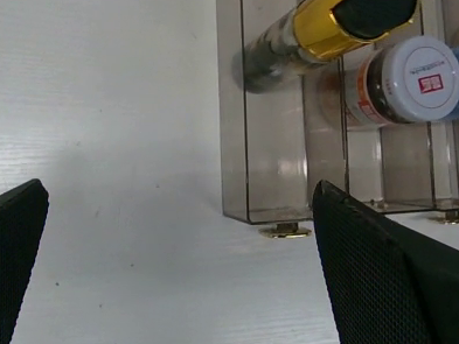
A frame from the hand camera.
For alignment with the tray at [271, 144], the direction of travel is right.
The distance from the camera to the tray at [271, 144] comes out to 392 mm.
